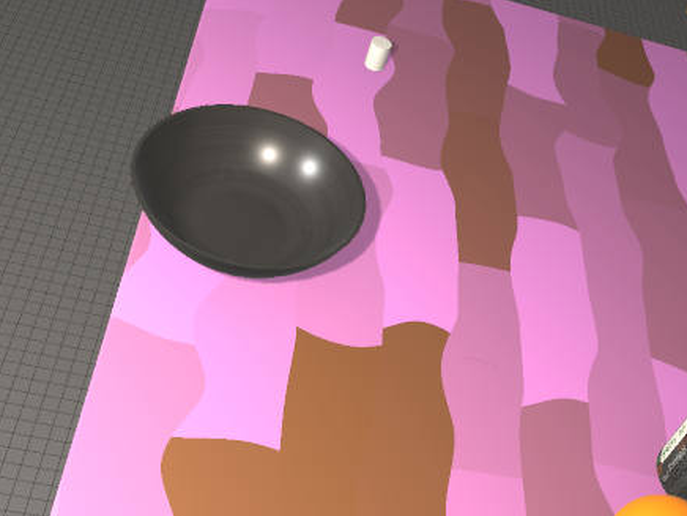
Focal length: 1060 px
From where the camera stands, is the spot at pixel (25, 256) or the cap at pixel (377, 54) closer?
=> cap at pixel (377, 54)
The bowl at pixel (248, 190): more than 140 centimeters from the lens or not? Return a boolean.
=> False
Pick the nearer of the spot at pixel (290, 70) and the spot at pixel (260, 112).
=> spot at pixel (260, 112)
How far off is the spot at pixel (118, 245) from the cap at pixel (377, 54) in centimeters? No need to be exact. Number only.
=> 73
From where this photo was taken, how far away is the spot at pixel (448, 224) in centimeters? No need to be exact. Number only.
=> 86
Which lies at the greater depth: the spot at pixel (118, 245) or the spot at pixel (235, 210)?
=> spot at pixel (118, 245)
